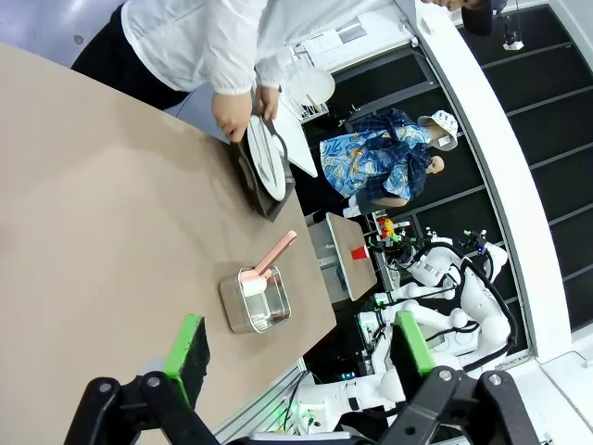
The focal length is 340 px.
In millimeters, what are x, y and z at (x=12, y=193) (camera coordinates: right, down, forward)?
(-321, -39, 286)

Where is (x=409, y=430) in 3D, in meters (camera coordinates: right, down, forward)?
(0.032, 0.057, 0.079)

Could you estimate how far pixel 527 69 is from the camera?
343.4 centimetres

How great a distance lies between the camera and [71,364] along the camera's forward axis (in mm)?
294

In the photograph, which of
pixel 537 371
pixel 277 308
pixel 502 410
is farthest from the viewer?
pixel 537 371

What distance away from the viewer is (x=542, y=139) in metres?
3.416

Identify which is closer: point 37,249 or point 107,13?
point 37,249

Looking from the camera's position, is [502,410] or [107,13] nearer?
[502,410]

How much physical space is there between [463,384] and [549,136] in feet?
15.664

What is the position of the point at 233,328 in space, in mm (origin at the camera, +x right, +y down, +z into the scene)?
(-113, 188, 600)

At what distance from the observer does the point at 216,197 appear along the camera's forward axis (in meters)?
0.721

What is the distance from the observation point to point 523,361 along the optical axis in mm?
3500

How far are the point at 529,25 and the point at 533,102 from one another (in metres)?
1.270

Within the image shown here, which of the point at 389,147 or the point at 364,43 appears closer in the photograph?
the point at 389,147

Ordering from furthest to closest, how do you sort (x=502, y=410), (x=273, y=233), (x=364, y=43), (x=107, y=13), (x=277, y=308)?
(x=364, y=43) → (x=107, y=13) → (x=273, y=233) → (x=277, y=308) → (x=502, y=410)

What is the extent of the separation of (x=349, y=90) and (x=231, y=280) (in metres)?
4.626

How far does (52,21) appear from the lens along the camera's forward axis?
1229 millimetres

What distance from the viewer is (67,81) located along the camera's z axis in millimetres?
399

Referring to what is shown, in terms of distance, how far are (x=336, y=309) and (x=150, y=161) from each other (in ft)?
5.615

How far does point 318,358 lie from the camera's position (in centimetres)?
219.2

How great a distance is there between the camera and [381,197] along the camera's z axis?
1.988 metres

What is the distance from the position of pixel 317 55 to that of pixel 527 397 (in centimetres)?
522.5

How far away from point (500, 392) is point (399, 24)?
515.3cm
